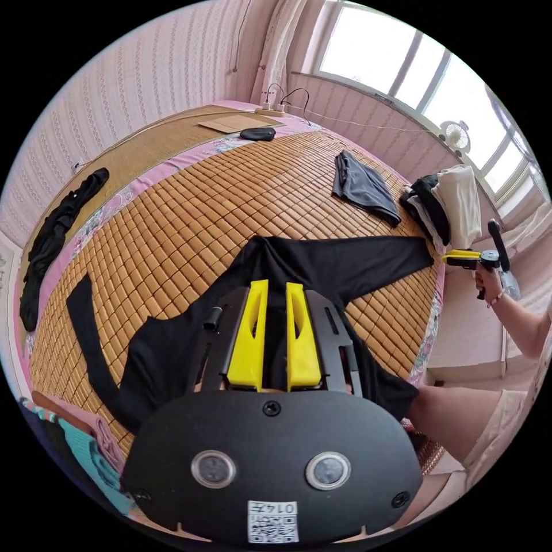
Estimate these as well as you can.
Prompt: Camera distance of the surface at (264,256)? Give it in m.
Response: The estimated depth of the surface at (264,256) from the camera is 0.321m.

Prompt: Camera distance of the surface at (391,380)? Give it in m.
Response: The estimated depth of the surface at (391,380) from the camera is 0.260m.

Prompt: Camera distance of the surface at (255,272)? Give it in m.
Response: The estimated depth of the surface at (255,272) from the camera is 0.308m.

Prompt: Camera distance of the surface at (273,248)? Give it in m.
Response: The estimated depth of the surface at (273,248) from the camera is 0.335m.

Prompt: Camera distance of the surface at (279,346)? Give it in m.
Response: The estimated depth of the surface at (279,346) from the camera is 0.255m.

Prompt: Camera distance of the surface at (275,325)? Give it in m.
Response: The estimated depth of the surface at (275,325) from the camera is 0.270m.

